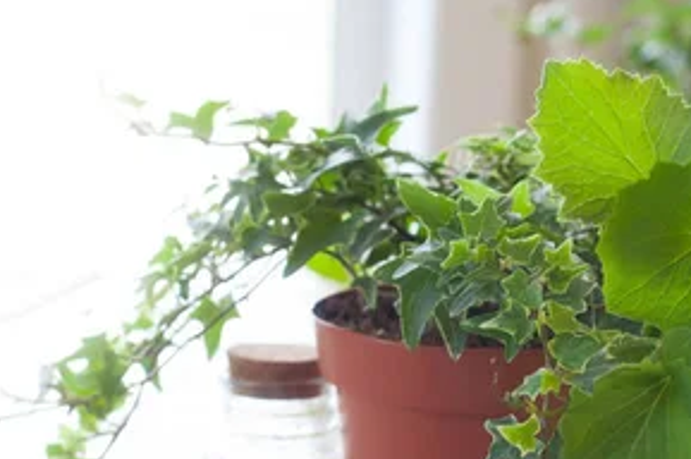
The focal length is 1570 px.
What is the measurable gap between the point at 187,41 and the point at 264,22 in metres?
0.16

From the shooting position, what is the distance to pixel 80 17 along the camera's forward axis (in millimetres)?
1168

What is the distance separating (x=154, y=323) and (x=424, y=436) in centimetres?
13

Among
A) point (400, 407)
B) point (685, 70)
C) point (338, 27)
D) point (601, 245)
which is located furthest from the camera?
point (338, 27)

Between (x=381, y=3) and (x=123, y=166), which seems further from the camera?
(x=381, y=3)

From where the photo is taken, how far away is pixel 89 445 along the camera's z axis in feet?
2.72

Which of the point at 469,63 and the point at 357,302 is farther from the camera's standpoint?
the point at 469,63

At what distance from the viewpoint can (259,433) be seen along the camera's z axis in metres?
0.72

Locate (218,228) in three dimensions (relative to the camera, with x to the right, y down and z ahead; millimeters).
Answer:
(-51, -1, 641)

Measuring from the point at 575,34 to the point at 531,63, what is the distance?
43 centimetres

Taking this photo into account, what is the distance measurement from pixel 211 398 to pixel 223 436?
0.91 feet

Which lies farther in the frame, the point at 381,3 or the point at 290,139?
the point at 381,3

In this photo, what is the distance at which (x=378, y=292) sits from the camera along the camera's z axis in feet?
2.21

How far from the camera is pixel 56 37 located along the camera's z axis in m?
1.13

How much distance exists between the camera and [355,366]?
633mm

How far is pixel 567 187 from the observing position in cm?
51

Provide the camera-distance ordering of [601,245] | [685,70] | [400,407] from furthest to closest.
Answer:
1. [685,70]
2. [400,407]
3. [601,245]

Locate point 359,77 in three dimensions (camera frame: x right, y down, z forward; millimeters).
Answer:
(15, -155, 1602)

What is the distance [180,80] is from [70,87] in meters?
0.15

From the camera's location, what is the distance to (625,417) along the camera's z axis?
1.66 feet

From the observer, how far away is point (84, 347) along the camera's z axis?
66 cm

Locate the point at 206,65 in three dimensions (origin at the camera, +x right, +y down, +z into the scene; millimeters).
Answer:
(-116, -138, 1324)

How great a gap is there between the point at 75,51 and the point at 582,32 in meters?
0.45
